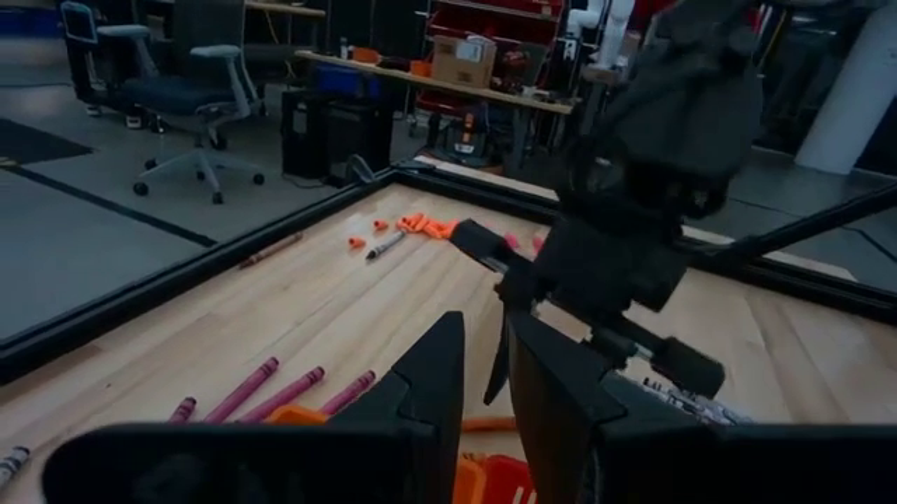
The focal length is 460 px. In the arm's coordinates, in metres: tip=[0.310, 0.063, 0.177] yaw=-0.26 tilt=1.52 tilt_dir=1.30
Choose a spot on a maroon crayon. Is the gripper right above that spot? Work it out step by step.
Maroon crayon: at (234, 399)
Going straight down, the gripper lands: below the image
Gap right in the image ~ -0.129 m
Gap up in the image ~ 0.147 m
Image right, in the arm's axes = (cos(yaw), sin(yaw)) = (cos(-0.26), sin(-0.26)) = (0.966, -0.257)
Image up, in the arm's axes = (-sin(yaw), cos(yaw)) = (0.257, 0.966)
Move = gap right * image right + gap up * image up = -0.129 * (0.966, -0.257) + 0.147 * (0.257, 0.966) = (-0.087, 0.175) m
Goal = tip + move = (0.310, 0.063) + (-0.087, 0.175) = (0.223, 0.238) m
Length of the move = sqrt((-0.087)**2 + 0.175**2) = 0.195 m
Lined up (within 0.02 m)? 0.195 >= 0.02, so no
